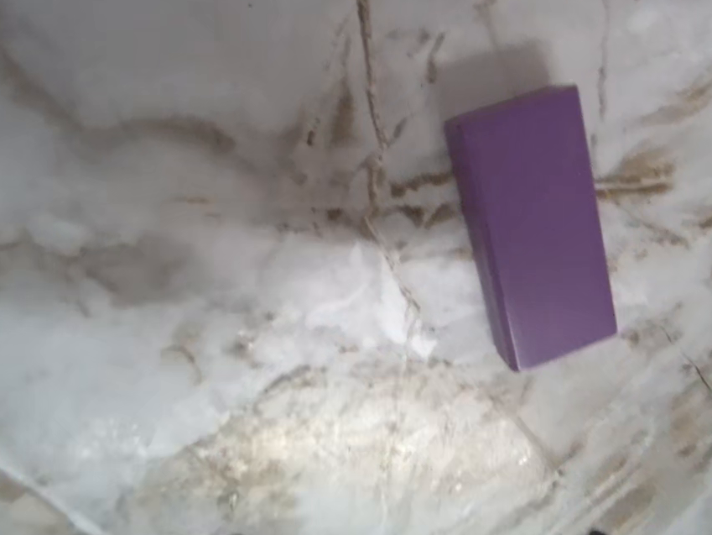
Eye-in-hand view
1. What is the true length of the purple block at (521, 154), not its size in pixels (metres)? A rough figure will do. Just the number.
0.06
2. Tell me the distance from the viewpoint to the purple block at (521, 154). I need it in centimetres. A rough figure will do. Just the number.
13
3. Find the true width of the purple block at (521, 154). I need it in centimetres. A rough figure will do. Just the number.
3
